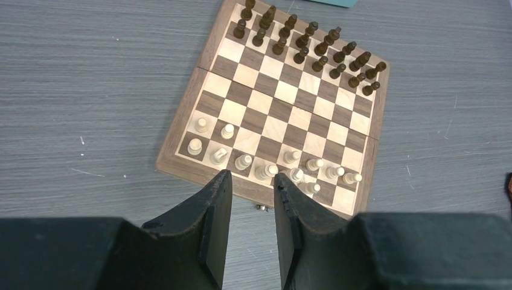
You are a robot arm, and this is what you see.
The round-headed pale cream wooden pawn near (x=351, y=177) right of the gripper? yes
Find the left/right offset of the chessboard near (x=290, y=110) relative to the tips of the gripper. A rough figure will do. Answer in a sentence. The left-right offset of the chessboard near (x=290, y=110) with respect to the end effector is 5 centimeters to the right.
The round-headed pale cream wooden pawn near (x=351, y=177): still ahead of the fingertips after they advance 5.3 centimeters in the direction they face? yes
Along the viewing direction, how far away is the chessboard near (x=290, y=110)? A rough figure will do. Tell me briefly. The depth of the chessboard near (x=290, y=110) is 37 centimeters.
